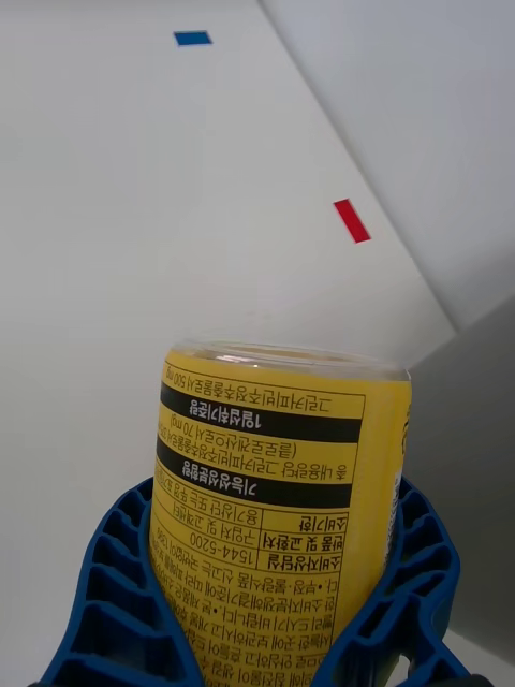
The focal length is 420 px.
Pick the farther one: point [170, 265] or point [457, 319].
Point [457, 319]
Please report the distance between the lens and point [379, 146]. Roughly is fine.
~40 cm
Could you estimate how far point [472, 198] is from the camera? Roughly is fine.
~34 cm
If I'm looking through this camera, how far away is point [260, 582]? Roughly is fine.
~8 cm
What depth would a depth sensor at the camera report for point [254, 71]? Roughly is fine.
~44 cm
What's the distance to point [176, 215] from the camera position? Roughly is fine.
~35 cm
How far is point [379, 146] from point [457, 319]? Roughly is fine.
~18 cm
